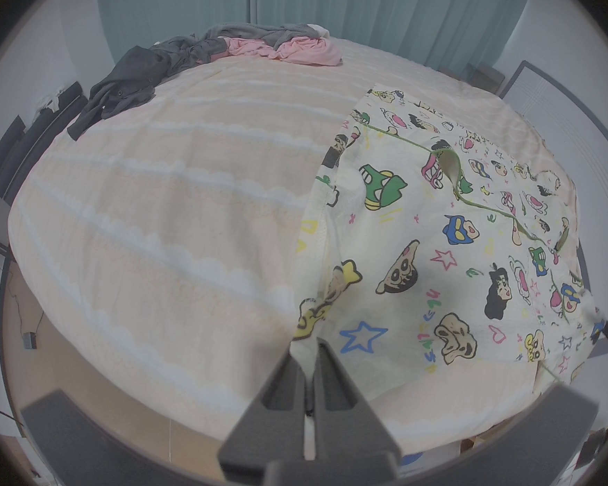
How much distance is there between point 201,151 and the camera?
0.536 ft

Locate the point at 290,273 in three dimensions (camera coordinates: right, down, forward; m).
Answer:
(-0.009, 0.020, 0.114)

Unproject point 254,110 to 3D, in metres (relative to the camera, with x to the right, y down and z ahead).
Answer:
(-0.065, -0.174, 0.201)

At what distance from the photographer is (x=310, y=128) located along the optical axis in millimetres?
187

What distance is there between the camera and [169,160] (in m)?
0.157

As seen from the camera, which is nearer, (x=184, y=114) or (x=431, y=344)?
(x=431, y=344)

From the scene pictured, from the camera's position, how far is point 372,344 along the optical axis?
3.71 inches

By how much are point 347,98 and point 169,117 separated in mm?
274

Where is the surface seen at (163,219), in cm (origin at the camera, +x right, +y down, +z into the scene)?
(-11.7, -2.0, 12.8)

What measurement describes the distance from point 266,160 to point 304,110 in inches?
4.48

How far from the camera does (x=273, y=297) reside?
0.109 meters

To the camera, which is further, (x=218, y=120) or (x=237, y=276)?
(x=218, y=120)

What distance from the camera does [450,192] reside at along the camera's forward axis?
152 mm

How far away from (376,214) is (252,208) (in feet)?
0.306

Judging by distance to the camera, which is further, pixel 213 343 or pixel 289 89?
pixel 289 89

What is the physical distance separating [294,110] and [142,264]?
0.239 metres

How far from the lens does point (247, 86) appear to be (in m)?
0.236

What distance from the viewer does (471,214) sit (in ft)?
0.474

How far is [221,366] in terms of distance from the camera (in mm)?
92

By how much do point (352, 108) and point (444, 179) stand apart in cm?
16.5

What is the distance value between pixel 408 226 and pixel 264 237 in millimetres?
107

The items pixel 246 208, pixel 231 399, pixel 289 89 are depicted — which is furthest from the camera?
pixel 289 89

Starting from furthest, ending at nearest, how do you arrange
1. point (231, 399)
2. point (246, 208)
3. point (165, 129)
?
1. point (165, 129)
2. point (246, 208)
3. point (231, 399)
